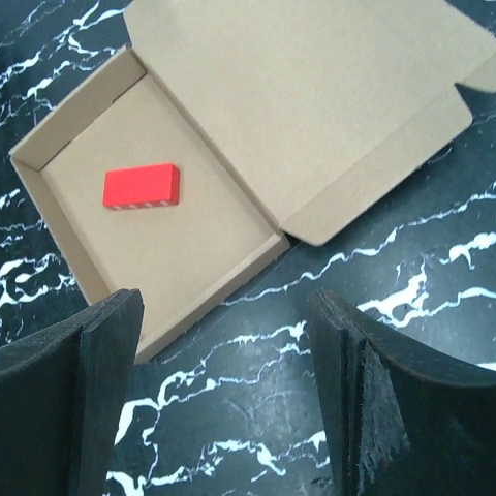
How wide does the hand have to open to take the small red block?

3.1 cm.

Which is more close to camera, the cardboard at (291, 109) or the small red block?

The cardboard.

